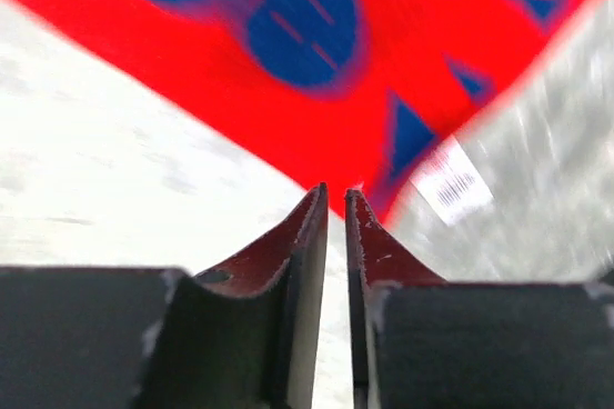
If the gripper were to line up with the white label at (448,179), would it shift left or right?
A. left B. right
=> B
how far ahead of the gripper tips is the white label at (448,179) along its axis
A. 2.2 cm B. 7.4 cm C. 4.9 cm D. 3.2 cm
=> C
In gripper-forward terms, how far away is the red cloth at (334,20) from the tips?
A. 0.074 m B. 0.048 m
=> A
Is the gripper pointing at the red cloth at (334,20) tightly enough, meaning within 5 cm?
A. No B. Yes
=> B
